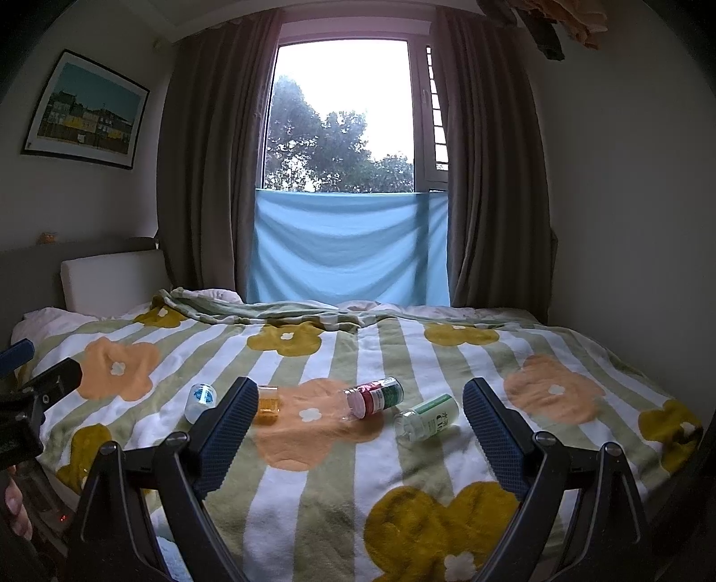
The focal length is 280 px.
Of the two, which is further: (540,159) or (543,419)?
(540,159)

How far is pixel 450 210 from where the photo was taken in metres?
1.243

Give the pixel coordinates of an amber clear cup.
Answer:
[269,403]

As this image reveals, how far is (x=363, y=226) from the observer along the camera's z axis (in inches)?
52.43

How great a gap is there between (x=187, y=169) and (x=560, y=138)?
6.111ft

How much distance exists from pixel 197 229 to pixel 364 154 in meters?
0.942

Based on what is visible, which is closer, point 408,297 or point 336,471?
point 336,471

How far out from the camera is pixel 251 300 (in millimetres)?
1379

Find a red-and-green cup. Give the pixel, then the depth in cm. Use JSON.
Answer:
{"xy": [375, 398], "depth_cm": 45.9}

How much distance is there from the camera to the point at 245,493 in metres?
0.280

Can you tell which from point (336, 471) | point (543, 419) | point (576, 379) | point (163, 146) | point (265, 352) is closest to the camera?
point (336, 471)

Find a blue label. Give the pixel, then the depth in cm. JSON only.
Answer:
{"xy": [200, 402], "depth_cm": 37.9}

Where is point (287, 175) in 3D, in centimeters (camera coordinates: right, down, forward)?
(-38.0, -69.0, 131.4)

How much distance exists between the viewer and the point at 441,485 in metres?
0.300

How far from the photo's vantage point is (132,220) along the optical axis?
3.298 feet

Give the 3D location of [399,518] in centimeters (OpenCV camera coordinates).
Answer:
(4.9, 25.7, 25.7)

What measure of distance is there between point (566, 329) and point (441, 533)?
0.762m

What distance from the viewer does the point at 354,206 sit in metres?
1.314

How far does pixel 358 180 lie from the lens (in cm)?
133.4

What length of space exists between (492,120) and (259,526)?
1713 millimetres
